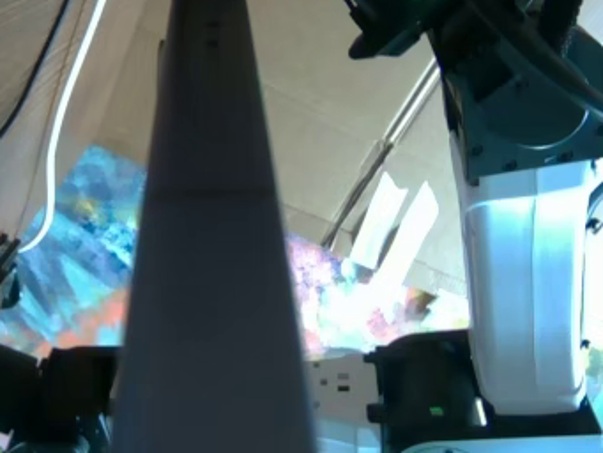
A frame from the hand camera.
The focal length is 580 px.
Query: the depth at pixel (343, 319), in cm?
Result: 113.8 centimeters.
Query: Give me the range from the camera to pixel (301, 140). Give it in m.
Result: 0.941 meters.
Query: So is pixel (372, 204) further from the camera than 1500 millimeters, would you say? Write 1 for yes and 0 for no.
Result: 0
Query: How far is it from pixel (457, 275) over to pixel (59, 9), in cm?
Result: 86.1 centimeters.
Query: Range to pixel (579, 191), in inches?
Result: 11.3 inches.
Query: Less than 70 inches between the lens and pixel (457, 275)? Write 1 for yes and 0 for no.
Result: 1
